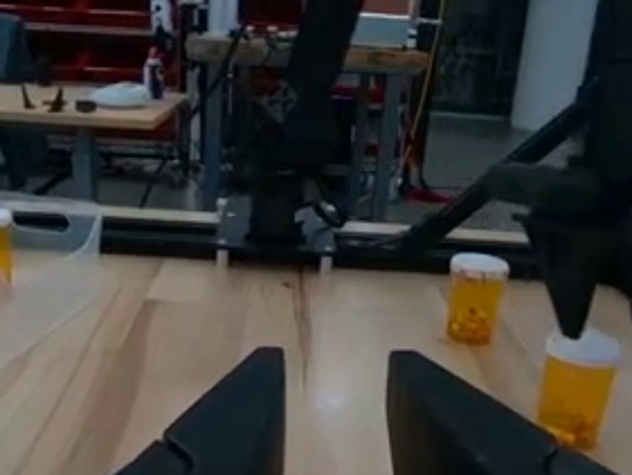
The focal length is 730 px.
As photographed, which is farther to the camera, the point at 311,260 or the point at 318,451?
the point at 311,260

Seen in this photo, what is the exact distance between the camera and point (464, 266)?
24.09 inches

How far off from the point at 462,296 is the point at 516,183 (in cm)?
24.2

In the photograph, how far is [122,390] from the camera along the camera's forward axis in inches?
19.05

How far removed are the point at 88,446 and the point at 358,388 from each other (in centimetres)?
19.3

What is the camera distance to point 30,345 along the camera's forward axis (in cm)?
53.6

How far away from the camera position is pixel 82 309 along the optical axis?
0.611 meters

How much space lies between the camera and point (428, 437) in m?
0.085

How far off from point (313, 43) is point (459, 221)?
0.266m

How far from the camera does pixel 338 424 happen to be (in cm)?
46.8

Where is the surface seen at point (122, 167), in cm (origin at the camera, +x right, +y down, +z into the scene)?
(-108.8, -38.7, 404.6)

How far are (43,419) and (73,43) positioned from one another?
3.948 m

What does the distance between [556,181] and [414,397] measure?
30.8 cm

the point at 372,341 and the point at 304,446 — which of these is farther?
the point at 372,341

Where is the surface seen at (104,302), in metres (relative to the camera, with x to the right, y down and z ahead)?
(-0.187, 0.058, 0.632)

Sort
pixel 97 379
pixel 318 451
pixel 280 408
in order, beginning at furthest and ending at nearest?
pixel 97 379 > pixel 318 451 > pixel 280 408

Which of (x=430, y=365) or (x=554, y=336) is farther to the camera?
(x=554, y=336)

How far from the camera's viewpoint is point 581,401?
1.504ft

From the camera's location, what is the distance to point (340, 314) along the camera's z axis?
0.659 m

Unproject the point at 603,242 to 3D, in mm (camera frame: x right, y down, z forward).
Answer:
(153, 3, 396)

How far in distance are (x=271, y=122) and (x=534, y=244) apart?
34.4 centimetres

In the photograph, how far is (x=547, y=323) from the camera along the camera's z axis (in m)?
0.677

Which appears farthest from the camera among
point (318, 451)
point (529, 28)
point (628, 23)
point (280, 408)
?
point (529, 28)
